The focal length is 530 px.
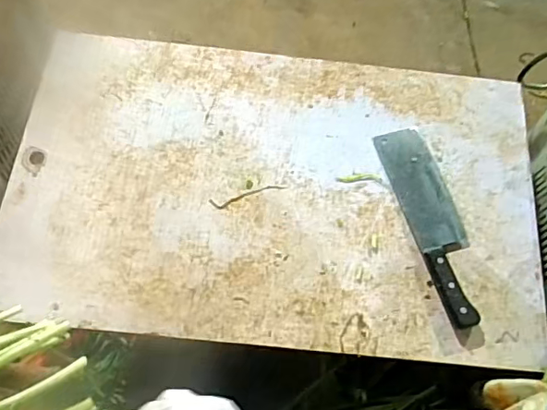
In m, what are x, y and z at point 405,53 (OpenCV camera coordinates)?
(0.286, -0.330, 1.154)

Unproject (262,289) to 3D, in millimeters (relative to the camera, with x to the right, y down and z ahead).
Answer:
(-12, 100, 630)

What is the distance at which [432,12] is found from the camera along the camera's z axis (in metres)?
1.188

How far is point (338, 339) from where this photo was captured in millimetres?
616

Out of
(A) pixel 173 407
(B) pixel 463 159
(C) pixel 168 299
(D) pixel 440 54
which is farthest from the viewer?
(D) pixel 440 54

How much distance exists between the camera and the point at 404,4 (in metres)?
1.201

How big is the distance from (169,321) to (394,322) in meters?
0.261

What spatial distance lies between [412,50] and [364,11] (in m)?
0.145

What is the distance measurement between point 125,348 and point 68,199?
0.332 metres

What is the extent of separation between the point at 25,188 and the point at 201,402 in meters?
0.422

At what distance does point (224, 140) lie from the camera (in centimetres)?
70.4

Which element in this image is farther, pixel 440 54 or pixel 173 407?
pixel 440 54

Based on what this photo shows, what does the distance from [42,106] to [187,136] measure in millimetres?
200

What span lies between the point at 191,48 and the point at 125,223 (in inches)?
10.77

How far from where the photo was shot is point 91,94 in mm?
724

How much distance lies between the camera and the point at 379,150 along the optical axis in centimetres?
70.9

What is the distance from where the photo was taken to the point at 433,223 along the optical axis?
2.183ft

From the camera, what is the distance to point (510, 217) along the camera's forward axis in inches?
26.38

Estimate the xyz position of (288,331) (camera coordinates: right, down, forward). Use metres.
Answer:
(0.018, 0.146, 0.616)

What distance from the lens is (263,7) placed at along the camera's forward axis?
1.212 m

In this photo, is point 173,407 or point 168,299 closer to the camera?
point 173,407

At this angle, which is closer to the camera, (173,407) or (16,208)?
(173,407)

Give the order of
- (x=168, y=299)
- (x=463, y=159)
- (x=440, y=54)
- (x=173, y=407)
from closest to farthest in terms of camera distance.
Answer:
(x=173, y=407)
(x=168, y=299)
(x=463, y=159)
(x=440, y=54)
